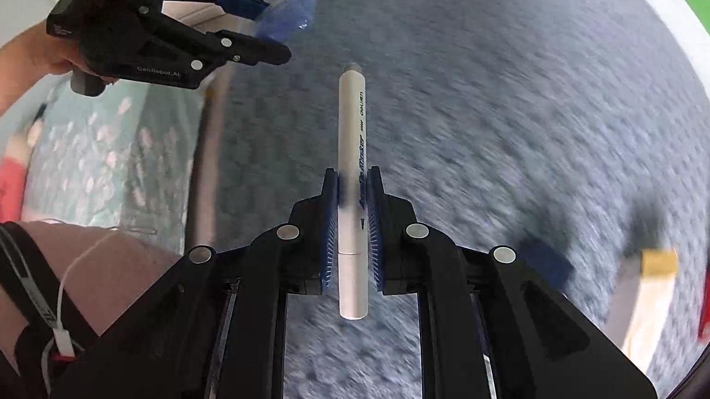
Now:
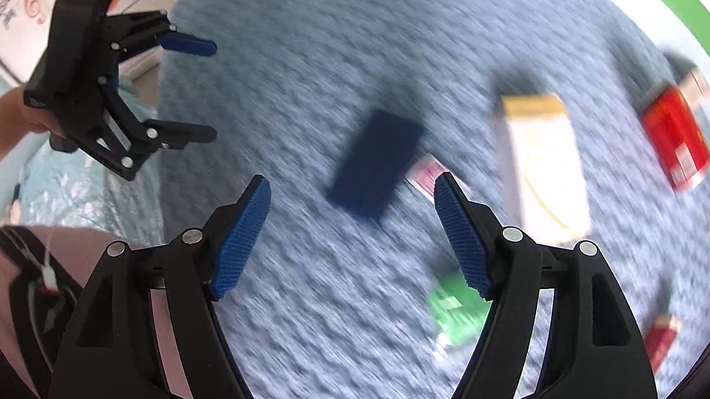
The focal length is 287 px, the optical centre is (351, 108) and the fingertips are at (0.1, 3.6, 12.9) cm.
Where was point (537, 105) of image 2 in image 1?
[664, 261]
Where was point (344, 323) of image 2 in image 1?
out of view
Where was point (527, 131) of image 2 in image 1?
[649, 293]
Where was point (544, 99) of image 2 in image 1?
[667, 253]
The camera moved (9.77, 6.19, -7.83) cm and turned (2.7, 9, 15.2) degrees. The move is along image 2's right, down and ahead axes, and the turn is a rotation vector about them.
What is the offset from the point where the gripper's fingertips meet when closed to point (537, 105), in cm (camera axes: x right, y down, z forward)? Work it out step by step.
In image 1: (664, 261)
Lens distortion: too large to triangulate
Estimated depth ~ 20.2 cm
Right of the camera ~ 15.5 cm
Down from the camera ~ -0.3 cm
From the fingertips = (right, down, depth) - fingertips = (15.5, -0.3, 20.2) - (0.1, 3.6, 12.9) = (15.4, -3.9, 7.3) cm
Between the fingers? no
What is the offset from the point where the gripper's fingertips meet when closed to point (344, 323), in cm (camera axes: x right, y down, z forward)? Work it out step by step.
In image 1: out of view, so can't triangulate
Estimated depth ~ 17.0 cm
Right of the camera ~ -0.5 cm
Down from the camera ~ 16.1 cm
From the fingertips = (right, down, depth) - fingertips = (-0.5, 16.1, 17.0) - (0.1, 3.6, 12.9) = (-0.6, 12.5, 4.1) cm
Between the fingers? no
